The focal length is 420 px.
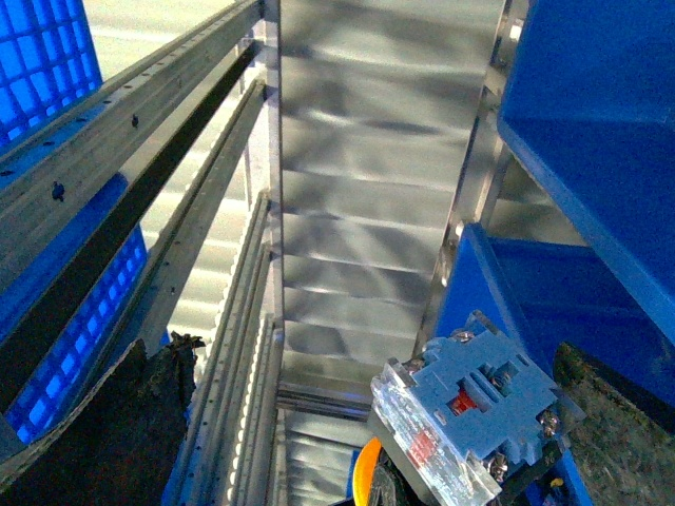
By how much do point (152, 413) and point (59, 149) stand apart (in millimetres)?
216

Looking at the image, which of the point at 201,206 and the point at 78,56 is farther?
the point at 201,206

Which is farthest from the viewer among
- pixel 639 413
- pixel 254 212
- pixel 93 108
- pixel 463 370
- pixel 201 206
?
pixel 254 212

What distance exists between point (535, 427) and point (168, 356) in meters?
0.081

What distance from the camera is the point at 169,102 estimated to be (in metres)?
0.389

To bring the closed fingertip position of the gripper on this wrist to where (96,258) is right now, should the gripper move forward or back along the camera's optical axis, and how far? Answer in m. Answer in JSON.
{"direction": "forward", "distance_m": 0.213}

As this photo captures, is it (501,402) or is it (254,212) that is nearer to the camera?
(501,402)

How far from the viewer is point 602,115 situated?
440 millimetres

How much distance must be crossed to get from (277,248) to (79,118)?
3.634 ft

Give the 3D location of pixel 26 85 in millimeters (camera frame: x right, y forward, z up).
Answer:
(-201, 269, 111)

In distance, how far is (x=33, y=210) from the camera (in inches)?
8.35

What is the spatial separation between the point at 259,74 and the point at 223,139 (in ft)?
1.315

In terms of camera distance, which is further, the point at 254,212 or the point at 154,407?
the point at 254,212

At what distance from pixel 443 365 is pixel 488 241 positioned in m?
0.465

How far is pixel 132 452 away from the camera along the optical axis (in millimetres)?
75

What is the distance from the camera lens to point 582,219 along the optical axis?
0.979 ft

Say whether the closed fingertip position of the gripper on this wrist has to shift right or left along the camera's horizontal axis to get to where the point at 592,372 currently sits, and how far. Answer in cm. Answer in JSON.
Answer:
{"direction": "right", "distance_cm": 4.3}

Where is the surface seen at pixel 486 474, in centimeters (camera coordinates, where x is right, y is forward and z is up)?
(3.2, 9.0, -4.7)

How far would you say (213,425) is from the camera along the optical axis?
63.4cm

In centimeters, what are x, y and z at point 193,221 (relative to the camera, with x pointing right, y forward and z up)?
(-17.5, 50.8, 4.4)

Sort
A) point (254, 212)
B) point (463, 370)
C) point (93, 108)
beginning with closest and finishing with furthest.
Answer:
point (463, 370), point (93, 108), point (254, 212)

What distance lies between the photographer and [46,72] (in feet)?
0.937

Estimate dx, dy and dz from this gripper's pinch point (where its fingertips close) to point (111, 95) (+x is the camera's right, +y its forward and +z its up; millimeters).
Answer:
(-176, 209, 144)

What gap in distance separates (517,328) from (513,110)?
23.3 cm

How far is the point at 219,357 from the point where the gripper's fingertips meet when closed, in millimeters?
657

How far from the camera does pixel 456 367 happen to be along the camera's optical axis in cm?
10.0

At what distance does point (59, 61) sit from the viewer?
29.7cm
